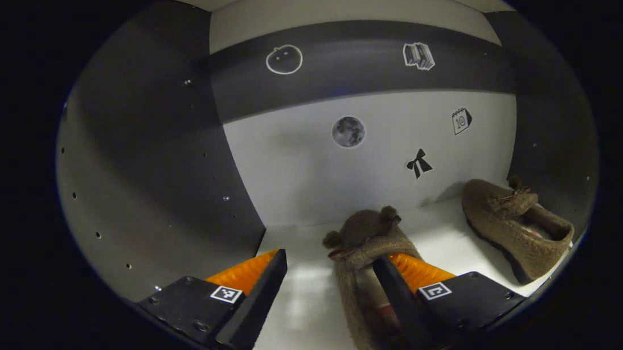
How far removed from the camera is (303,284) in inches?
7.16

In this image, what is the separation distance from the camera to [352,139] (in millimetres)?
202

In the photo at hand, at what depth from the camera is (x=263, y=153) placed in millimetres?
226

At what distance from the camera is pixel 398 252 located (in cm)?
12.3

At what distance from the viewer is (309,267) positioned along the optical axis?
206 mm

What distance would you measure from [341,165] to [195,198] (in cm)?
17.2

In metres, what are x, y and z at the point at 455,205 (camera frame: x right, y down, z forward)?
(0.236, 0.062, 0.228)

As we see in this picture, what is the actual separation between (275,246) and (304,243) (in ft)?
0.148

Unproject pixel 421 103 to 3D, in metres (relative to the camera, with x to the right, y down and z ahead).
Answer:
(0.128, -0.094, 0.170)

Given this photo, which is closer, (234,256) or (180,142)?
(180,142)

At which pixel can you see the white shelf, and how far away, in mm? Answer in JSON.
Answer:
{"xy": [299, 300], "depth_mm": 159}

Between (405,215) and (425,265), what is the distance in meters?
0.172

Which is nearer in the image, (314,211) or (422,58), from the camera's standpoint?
(422,58)

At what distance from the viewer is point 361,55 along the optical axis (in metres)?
0.151

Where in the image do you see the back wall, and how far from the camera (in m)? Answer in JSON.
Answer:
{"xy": [316, 163], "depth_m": 0.224}

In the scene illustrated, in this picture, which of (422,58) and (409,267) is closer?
(409,267)

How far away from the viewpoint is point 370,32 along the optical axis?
5.25 inches

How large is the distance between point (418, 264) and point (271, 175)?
0.671 feet

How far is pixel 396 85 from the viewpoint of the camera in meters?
0.164
